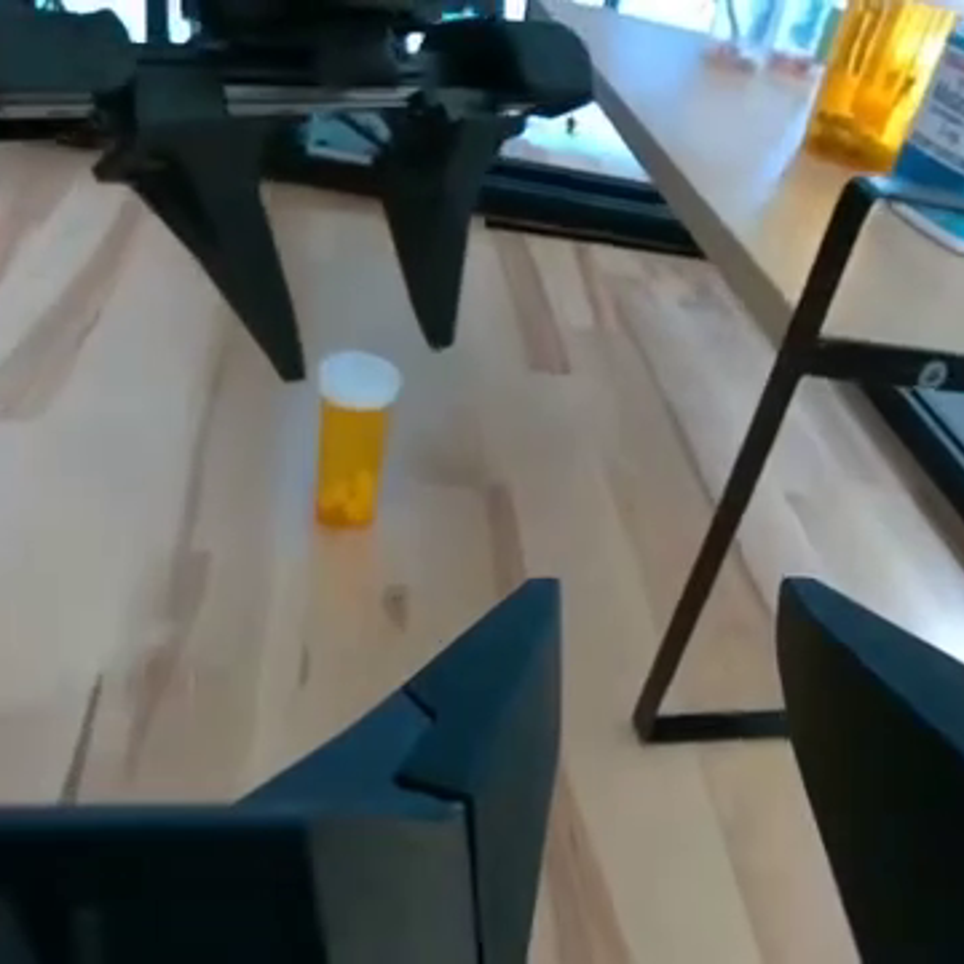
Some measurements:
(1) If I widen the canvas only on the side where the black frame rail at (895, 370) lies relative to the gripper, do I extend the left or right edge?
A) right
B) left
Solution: A
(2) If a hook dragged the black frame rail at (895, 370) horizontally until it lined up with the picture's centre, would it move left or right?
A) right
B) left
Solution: B
